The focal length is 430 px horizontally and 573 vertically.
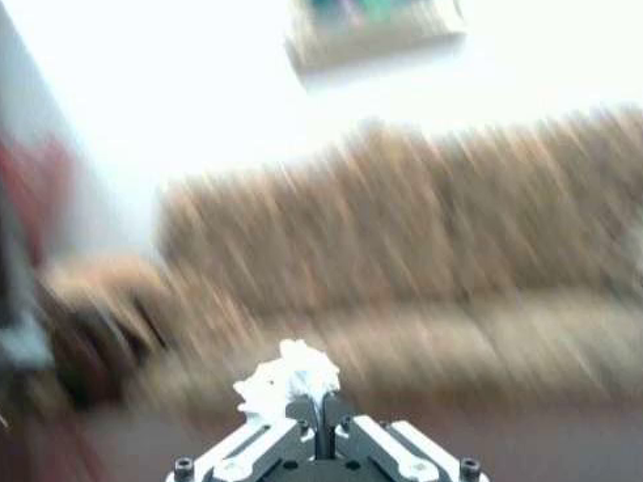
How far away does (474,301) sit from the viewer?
151.7 centimetres

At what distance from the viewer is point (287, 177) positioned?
179.9 centimetres

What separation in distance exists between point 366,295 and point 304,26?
3.311ft

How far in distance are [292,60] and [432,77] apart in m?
0.65

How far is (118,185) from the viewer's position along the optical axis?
7.275 ft

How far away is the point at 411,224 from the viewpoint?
1693mm

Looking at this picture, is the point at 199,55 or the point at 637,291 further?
the point at 199,55

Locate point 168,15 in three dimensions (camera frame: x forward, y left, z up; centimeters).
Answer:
(213.7, 77.7, 85.2)

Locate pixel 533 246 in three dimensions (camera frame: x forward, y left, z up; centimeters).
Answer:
(158.9, -75.6, -1.8)

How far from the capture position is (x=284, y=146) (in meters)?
2.08

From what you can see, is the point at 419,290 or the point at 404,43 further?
the point at 404,43

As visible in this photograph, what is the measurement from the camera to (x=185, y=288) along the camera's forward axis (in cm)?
149.8

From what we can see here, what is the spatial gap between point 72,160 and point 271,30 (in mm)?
1212

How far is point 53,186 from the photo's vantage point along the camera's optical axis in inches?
86.46

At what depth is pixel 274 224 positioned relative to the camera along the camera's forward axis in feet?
5.85

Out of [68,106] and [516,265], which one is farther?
[68,106]

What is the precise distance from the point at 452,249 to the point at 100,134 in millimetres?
1830

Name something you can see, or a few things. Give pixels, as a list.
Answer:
- wad [288,376]
